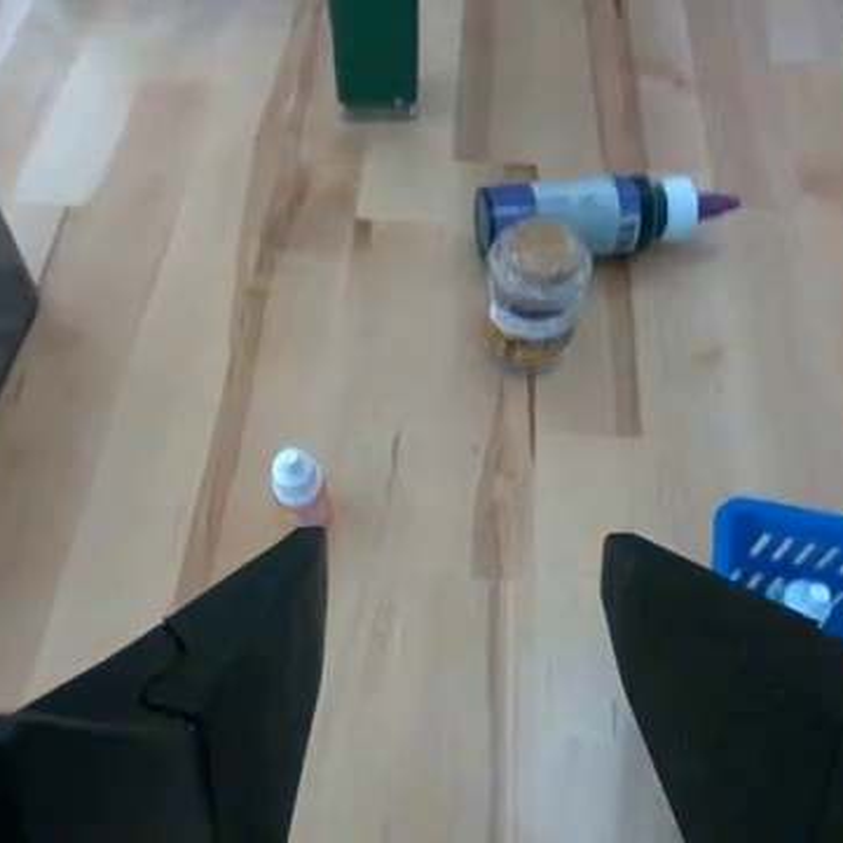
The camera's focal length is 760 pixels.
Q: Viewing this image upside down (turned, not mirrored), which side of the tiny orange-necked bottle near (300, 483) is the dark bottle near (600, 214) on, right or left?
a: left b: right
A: a
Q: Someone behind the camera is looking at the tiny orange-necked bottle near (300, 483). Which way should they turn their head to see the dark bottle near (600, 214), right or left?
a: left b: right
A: b
